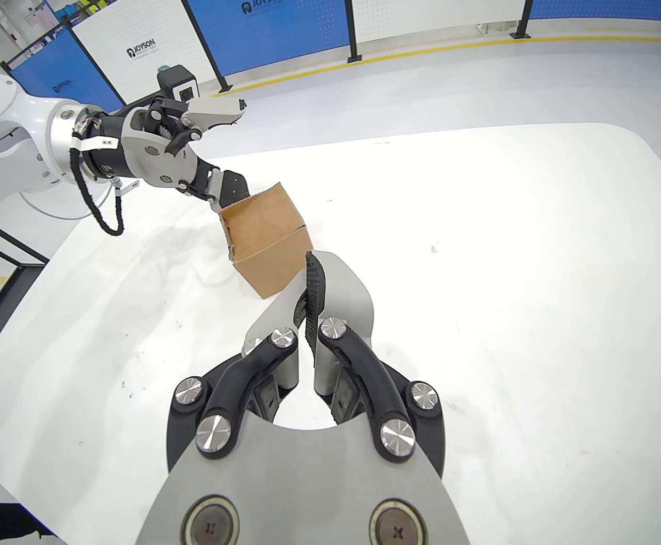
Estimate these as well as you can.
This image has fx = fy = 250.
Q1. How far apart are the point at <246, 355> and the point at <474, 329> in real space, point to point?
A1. 223 millimetres

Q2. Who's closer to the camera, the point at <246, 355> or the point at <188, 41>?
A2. the point at <246, 355>

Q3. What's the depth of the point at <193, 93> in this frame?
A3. 270 millimetres

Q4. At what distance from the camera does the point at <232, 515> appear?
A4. 47 millimetres

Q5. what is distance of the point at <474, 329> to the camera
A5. 220 millimetres

